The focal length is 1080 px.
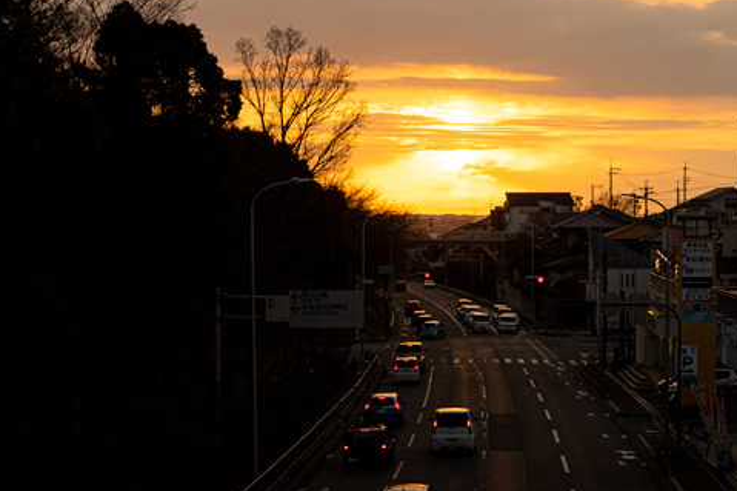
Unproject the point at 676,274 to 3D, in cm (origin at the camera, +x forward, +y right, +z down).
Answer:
(5101, 1467, 139)

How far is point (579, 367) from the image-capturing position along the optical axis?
254ft

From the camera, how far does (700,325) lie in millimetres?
51211

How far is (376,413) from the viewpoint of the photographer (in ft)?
165

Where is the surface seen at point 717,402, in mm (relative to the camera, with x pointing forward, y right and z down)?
(41482, 13579, 6101)

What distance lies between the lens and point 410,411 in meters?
56.2

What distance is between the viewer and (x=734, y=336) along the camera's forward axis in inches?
2485

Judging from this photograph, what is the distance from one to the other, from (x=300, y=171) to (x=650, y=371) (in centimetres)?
2804

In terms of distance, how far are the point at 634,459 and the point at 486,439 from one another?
7179 millimetres

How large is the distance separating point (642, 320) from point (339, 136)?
31091mm

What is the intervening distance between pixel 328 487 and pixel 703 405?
15369 millimetres

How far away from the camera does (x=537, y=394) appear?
62.3 meters

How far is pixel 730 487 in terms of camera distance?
36.9 metres

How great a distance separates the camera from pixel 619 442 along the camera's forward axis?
46.9 metres

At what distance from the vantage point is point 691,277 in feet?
155

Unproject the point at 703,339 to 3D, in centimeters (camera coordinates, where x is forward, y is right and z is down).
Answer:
(5104, 1602, 448)
